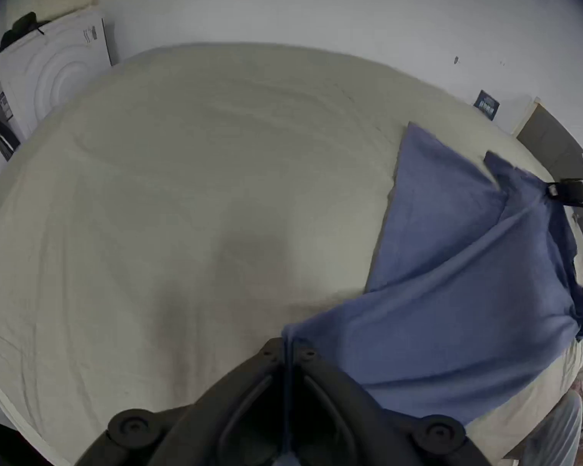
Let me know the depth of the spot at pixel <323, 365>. 7.9 centimeters
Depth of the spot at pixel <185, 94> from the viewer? 27.6 centimeters
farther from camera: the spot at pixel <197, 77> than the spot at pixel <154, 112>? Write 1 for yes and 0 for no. 1
